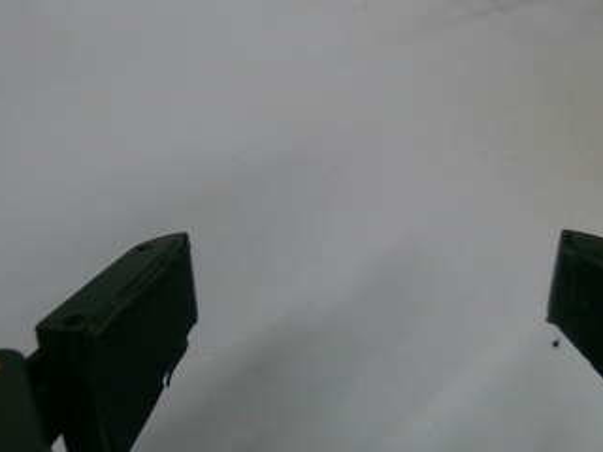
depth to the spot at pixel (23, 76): 209 mm
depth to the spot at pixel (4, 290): 142 mm
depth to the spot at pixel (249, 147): 192 mm
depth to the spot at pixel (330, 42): 254 mm
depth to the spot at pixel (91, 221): 161 mm
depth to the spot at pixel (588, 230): 178 mm
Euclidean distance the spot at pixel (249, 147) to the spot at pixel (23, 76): 120 mm
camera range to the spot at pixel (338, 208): 174 mm
